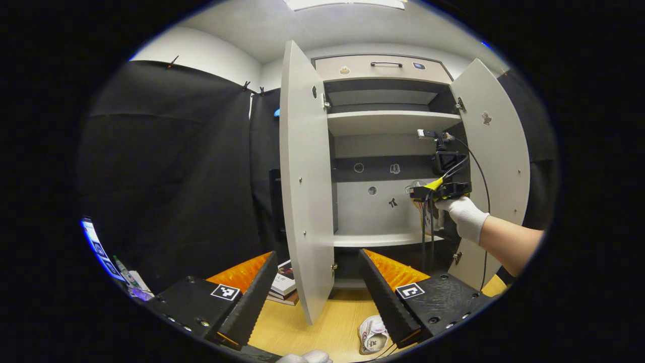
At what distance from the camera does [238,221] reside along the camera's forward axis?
0.82 metres

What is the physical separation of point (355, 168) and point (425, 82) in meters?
0.50

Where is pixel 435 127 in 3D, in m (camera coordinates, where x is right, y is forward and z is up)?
(0.438, 0.472, 0.248)

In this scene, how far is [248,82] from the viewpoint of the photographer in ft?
2.85

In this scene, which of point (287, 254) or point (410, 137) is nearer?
point (410, 137)

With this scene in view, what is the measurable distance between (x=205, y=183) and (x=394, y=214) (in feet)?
2.95

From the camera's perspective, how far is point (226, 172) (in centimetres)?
77.6

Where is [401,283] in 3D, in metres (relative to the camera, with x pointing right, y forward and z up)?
(0.054, 0.080, -0.077)

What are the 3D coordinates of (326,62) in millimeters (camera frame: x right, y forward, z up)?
(16, 438, 516)

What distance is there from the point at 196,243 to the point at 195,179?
0.35m

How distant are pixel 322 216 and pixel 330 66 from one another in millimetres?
569

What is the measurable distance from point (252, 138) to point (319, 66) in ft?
2.36

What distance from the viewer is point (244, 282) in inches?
3.30

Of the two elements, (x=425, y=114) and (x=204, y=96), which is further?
(x=204, y=96)

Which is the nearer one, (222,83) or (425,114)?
(425,114)

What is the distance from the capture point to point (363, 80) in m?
0.44

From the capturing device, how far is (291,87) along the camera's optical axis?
218 millimetres

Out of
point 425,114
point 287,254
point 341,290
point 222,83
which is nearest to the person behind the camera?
point 425,114

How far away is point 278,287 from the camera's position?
460 mm

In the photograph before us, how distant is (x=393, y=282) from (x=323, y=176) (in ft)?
1.00

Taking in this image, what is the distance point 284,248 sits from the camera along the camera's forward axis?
0.99 metres

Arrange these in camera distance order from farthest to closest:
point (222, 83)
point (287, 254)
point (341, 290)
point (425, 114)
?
point (287, 254)
point (222, 83)
point (341, 290)
point (425, 114)

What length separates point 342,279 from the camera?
1.580 feet
